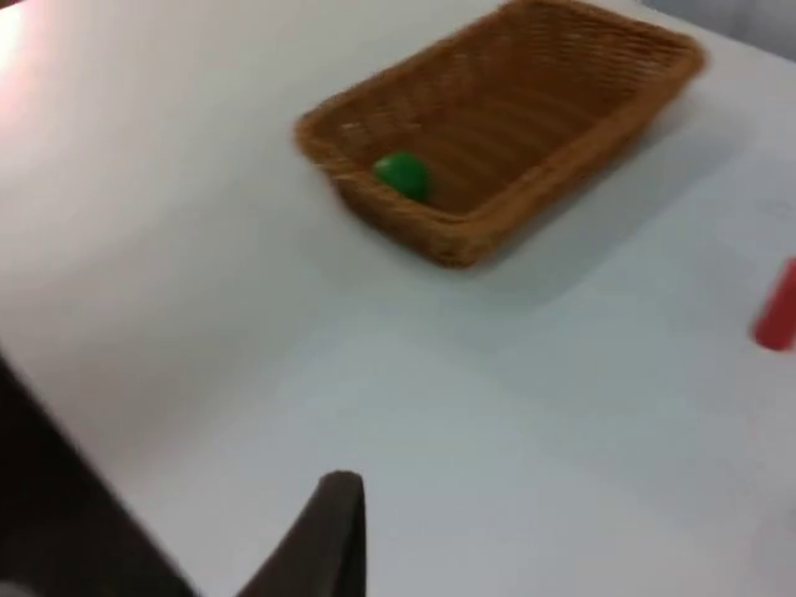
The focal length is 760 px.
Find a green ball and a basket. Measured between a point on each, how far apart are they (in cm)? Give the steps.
Green ball: pixel (401, 174), depth ≈ 54.8 cm
Basket: pixel (498, 224), depth ≈ 50.0 cm
Difference in the image plane ≈ 7.6 cm
Depth difference = 54.8 − 50.0 = 4.8 cm
Total distance = √(difference in the image plane² + depth difference²) = √(7.6² + 4.8²) = 9.0 cm
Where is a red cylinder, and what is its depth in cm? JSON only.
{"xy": [777, 310], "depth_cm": 46.8}
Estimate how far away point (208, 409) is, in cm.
47.5
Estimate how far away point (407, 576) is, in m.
0.397
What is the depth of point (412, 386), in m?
0.478
